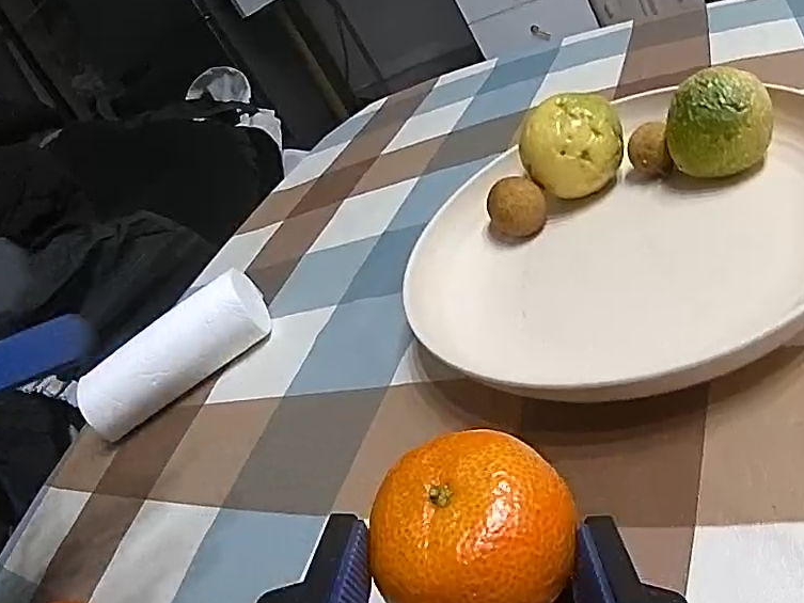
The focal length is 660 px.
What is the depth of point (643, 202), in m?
0.276
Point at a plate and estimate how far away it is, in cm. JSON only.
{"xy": [649, 287], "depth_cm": 23.6}
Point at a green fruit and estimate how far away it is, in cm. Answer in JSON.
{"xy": [720, 113], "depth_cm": 23.3}
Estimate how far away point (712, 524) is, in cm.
16.2
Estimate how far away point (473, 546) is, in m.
0.107
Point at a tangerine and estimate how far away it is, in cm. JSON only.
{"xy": [471, 523], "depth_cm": 10.9}
